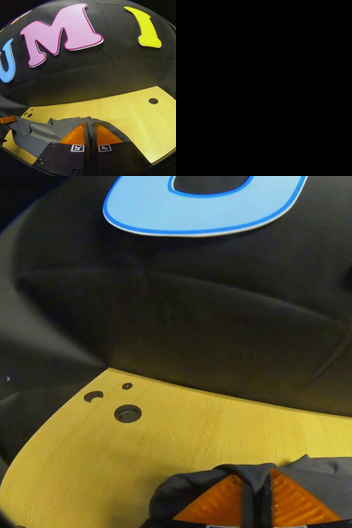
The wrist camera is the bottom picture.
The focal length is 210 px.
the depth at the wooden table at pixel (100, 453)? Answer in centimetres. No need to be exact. Close to 28 centimetres.
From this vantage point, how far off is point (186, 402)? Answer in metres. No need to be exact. It's 0.41 metres away.
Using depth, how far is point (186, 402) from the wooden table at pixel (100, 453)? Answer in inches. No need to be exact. Somewhere around 8 inches.
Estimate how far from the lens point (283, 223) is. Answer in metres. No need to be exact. It's 0.20 metres away.
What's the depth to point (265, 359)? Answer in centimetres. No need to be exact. 32 centimetres or so.
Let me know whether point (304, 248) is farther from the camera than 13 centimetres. Yes.
